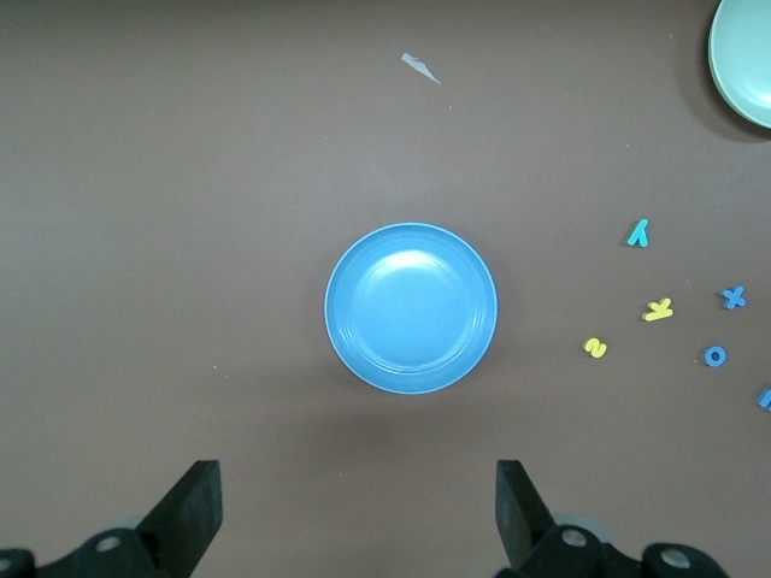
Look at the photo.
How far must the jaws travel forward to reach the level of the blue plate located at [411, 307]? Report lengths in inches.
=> About 15 in along the axis.
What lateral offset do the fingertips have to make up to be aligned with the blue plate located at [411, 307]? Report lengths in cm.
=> Just about 4 cm right.
